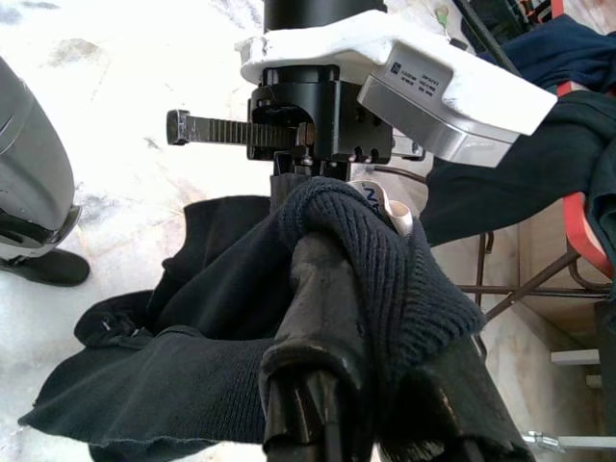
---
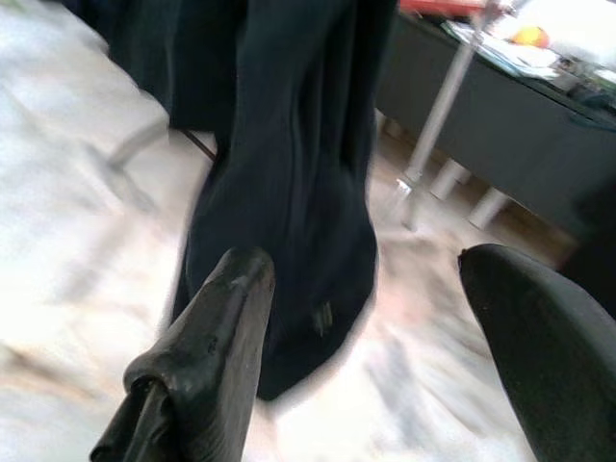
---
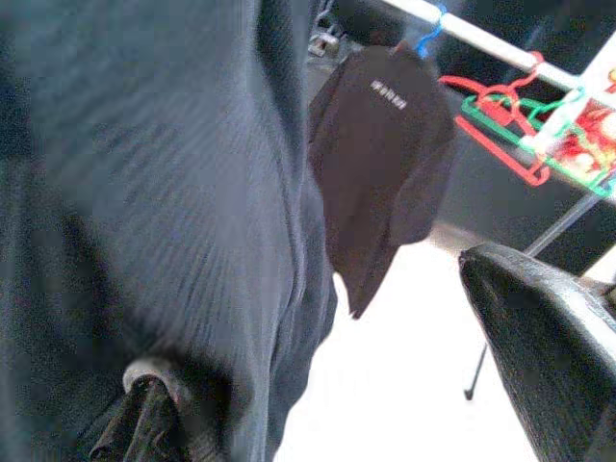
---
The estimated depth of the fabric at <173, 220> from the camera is 6.4 cm.
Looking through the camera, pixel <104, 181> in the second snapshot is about 106.8 cm away.
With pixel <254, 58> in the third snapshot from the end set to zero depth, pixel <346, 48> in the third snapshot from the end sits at -2.0 cm.
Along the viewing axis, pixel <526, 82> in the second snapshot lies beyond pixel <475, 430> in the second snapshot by 25.3 cm.
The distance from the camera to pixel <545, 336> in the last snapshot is 6.9 cm.
